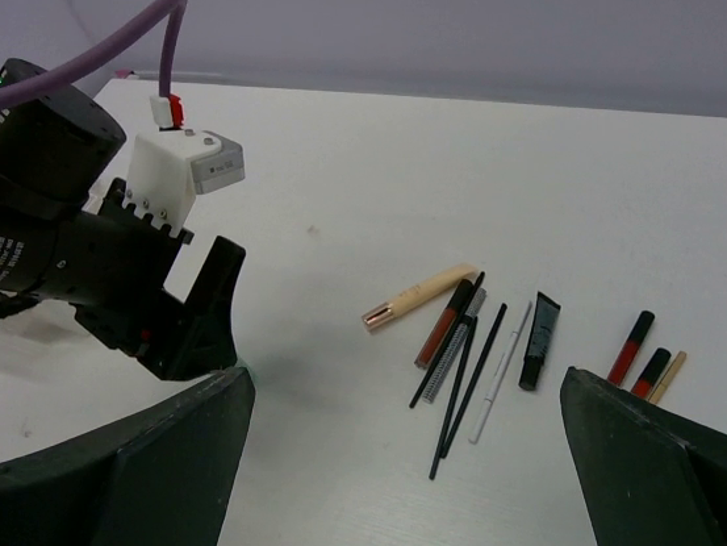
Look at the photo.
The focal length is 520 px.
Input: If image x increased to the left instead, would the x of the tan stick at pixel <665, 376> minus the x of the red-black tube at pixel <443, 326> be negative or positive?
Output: negative
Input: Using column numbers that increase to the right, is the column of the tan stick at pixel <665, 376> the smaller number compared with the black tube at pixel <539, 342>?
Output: no
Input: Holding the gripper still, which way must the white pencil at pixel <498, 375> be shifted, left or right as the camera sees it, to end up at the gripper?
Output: left
